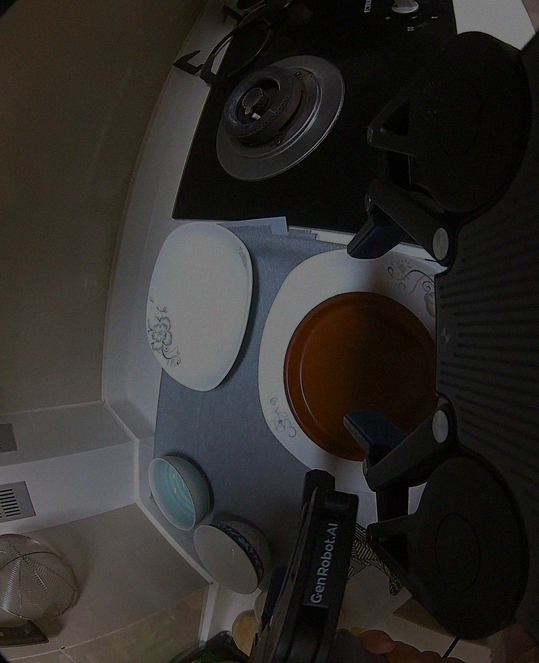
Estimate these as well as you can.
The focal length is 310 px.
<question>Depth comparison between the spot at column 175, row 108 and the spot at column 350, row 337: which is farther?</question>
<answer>the spot at column 175, row 108</answer>
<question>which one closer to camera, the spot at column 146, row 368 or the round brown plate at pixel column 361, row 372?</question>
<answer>the round brown plate at pixel column 361, row 372</answer>
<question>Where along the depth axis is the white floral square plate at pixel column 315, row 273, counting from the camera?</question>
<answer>28.0 cm</answer>
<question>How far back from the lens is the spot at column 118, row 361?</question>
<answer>54.1 cm</answer>
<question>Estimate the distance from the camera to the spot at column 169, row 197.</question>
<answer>47.6 cm</answer>
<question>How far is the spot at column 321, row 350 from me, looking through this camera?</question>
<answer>28.8 cm</answer>
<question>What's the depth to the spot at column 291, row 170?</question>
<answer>31.7 cm</answer>
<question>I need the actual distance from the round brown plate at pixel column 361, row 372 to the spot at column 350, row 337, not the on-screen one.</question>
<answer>3.3 cm</answer>
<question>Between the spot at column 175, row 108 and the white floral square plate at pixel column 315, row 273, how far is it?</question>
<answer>45.2 cm</answer>
